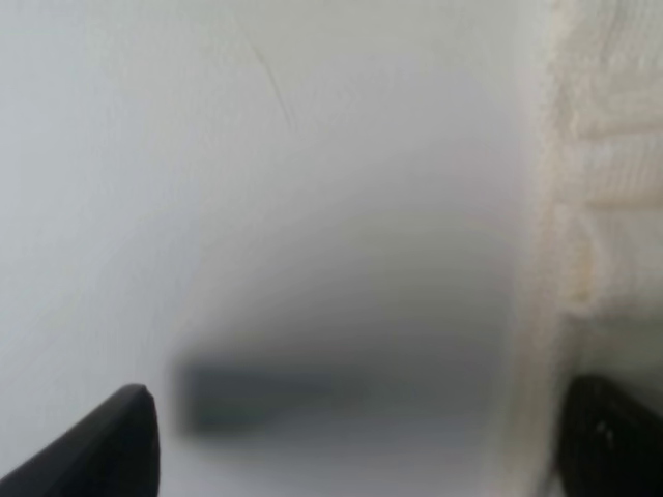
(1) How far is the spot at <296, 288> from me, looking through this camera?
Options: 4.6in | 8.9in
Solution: 4.6in
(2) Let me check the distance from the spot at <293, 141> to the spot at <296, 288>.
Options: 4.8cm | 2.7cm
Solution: 2.7cm
